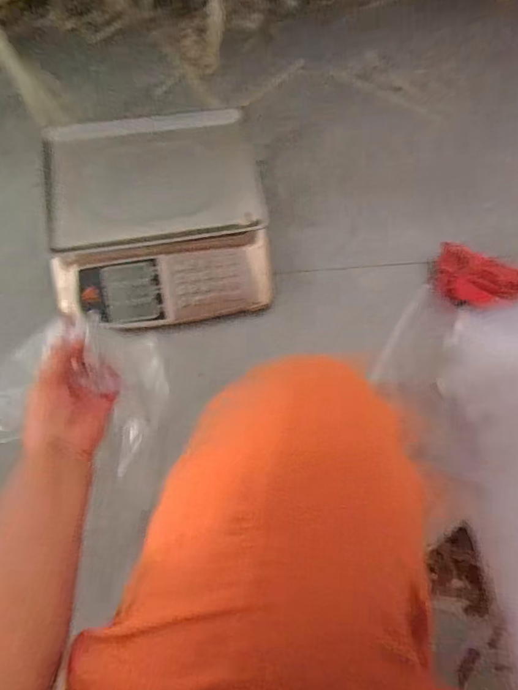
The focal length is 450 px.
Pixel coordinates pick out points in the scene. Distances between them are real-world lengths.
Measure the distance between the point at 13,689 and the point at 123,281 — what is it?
525 millimetres

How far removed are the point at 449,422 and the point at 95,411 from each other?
0.357 meters

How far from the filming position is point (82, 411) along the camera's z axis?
42.6 centimetres

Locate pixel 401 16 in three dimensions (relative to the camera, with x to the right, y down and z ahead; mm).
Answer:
(307, -709, 978)

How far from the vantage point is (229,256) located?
2.437ft

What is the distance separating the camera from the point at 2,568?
33.3 cm

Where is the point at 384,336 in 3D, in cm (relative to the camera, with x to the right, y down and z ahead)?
(21.4, -1.5, 77.4)

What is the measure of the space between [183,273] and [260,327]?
154 mm

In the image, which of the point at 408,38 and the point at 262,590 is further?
the point at 408,38

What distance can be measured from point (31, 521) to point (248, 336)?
45.7 cm

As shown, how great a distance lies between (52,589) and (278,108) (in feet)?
3.028

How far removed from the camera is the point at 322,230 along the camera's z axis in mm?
894

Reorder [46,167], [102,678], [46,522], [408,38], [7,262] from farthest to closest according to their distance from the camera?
[408,38], [7,262], [46,167], [46,522], [102,678]

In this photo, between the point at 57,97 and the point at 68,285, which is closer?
the point at 68,285

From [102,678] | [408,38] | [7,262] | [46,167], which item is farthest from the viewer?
[408,38]

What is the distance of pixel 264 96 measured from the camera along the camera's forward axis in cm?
93.0

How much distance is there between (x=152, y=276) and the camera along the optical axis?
0.729 m

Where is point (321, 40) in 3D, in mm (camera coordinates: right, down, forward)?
(133, -653, 974)

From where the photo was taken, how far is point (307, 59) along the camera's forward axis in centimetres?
95.5

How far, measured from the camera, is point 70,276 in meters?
0.721

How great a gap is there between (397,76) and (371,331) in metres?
0.607

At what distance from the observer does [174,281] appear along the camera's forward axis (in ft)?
2.421

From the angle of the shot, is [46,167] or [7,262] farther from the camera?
[7,262]
